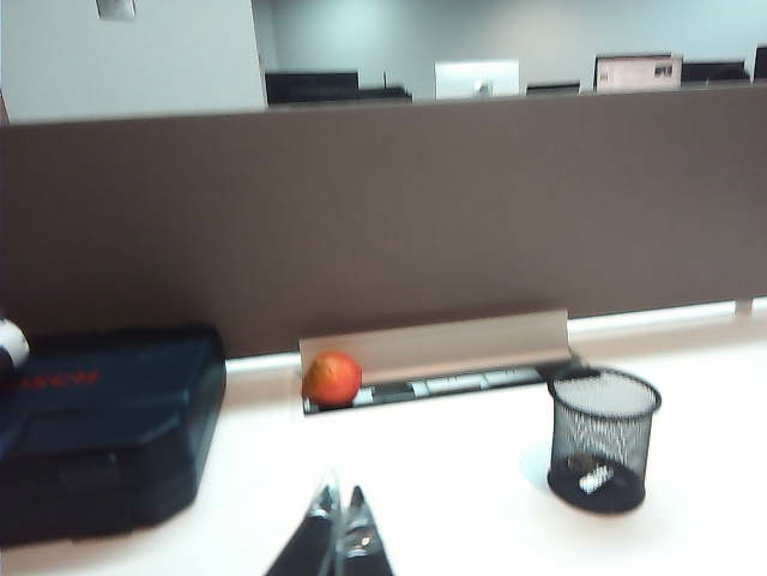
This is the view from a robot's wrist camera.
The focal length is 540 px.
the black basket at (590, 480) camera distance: 18.2 in
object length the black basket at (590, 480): 4.9 in
